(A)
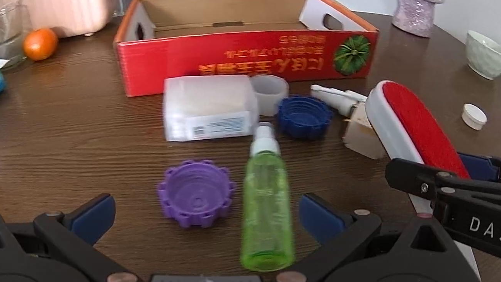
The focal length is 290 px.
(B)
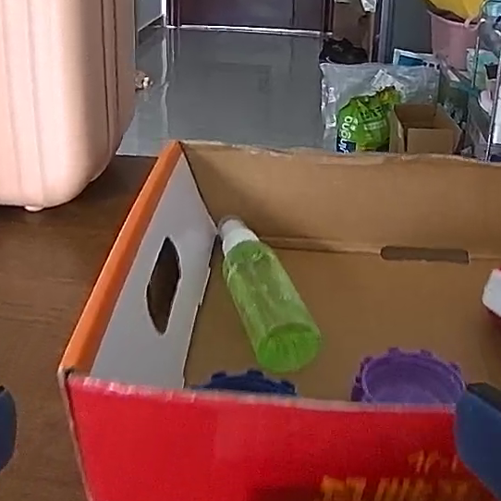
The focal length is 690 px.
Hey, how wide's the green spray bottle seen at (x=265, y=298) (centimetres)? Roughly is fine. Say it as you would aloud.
three centimetres
